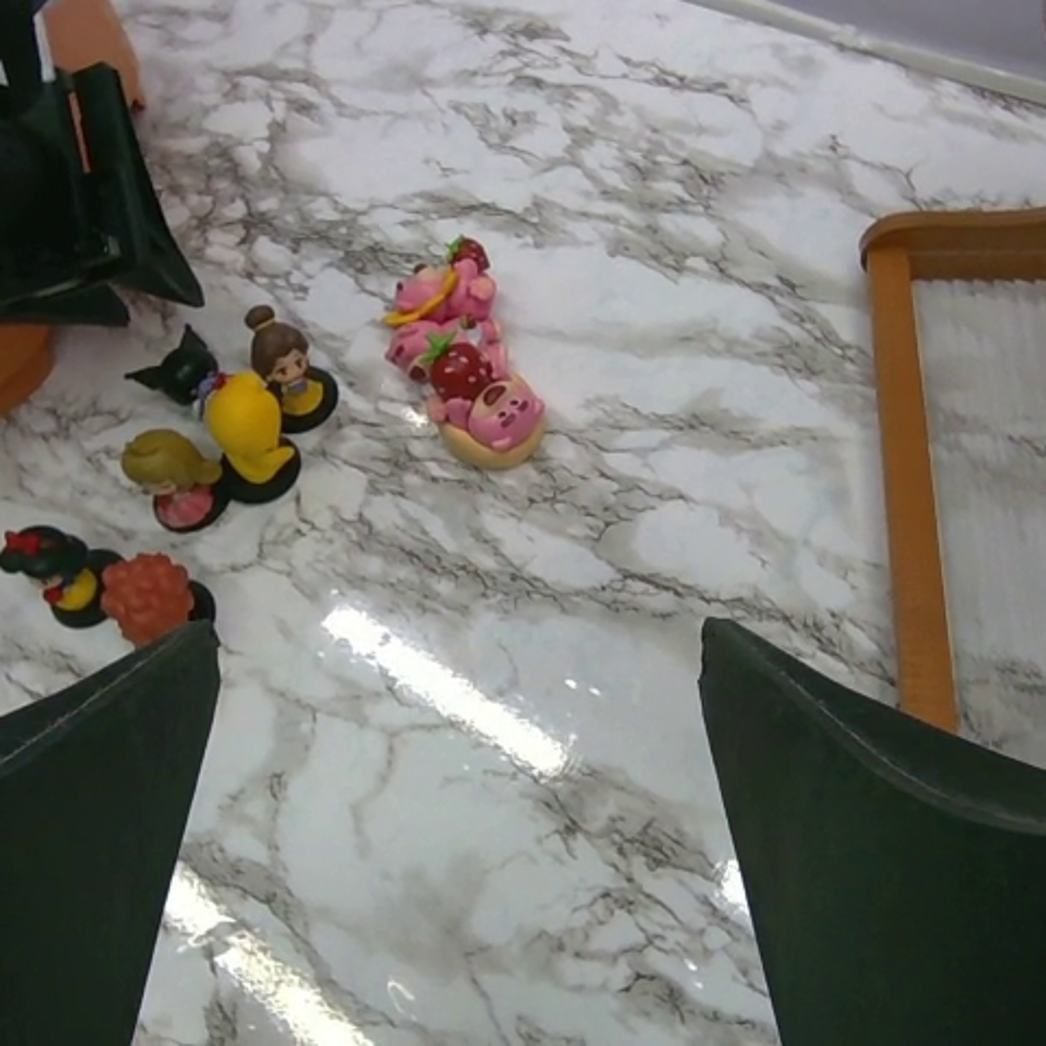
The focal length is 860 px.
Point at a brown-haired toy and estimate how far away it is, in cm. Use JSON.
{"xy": [306, 391], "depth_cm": 47.8}
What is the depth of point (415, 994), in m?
0.353
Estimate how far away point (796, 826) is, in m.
0.103
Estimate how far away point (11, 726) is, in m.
0.098
